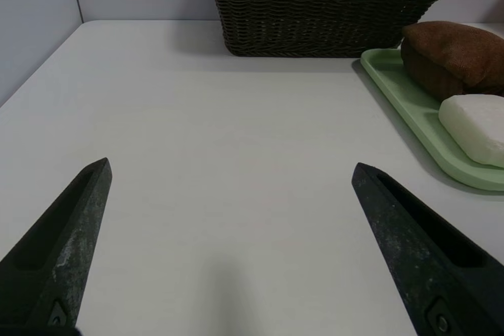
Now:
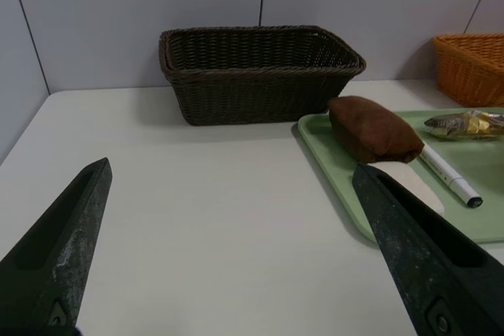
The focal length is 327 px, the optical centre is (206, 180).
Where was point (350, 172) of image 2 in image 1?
[425, 109]
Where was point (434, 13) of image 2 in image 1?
out of view
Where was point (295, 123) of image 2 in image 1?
[357, 59]
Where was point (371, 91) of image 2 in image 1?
hidden
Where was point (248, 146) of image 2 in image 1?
[301, 78]
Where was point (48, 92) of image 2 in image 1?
[81, 20]
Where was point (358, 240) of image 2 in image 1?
[443, 182]
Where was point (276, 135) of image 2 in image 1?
[335, 69]
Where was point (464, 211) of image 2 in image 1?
out of view
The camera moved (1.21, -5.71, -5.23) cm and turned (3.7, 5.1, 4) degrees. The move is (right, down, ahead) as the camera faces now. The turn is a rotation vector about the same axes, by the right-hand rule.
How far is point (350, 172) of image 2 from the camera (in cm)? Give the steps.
In image 1: (425, 109)
Lens distortion: small
Without the rotation = (425, 109) rotated by (-3.7, -5.1, -4) degrees = (378, 121)
Parallax in y = 121 - 172 = -51 px
Pixels from centre = 121 - 180 = -59 px
Depth = (focal length * move down - pixels from centre * move ahead) / parallax = (327 * (-5.71) - (-59) * (-5.23)) / (-51) = (-1867.17 - 308.57) / (-51) = -2175.74 / (-51) = 42.7 cm
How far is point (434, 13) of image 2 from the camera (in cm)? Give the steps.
In image 1: out of view, so can't triangulate
Depth ≈ 59.4 cm
